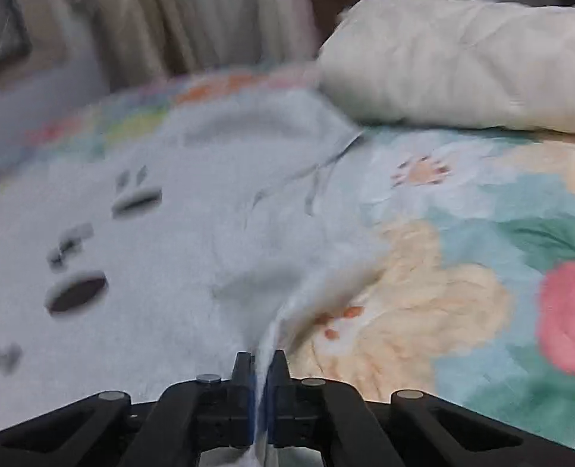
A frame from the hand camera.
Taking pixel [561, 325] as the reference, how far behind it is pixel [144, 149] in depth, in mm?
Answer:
Roughly 363 mm.
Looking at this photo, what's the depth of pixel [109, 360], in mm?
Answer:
Roughly 214 mm.
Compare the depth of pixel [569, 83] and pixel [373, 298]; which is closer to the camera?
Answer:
Pixel [373, 298].
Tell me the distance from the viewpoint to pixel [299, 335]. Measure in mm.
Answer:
Roughly 200 mm.
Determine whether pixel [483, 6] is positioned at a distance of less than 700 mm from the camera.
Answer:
Yep.
